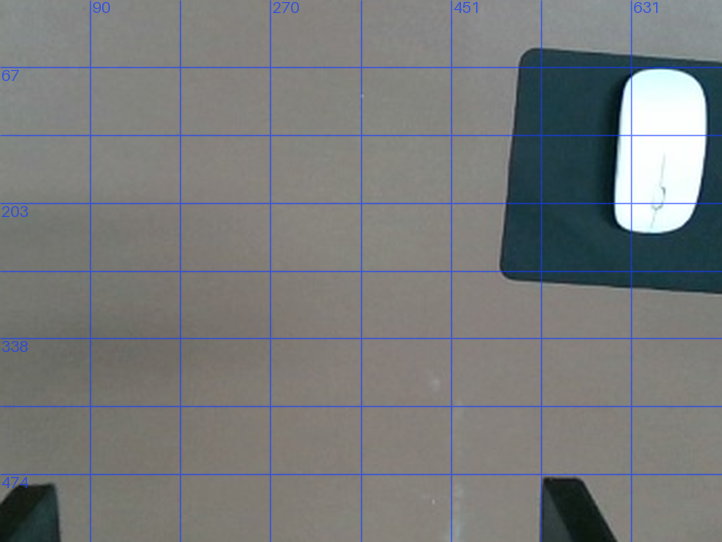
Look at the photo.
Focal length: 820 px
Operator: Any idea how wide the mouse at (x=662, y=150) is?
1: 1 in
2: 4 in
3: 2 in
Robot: 3
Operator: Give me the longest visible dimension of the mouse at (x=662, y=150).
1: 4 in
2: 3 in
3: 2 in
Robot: 1
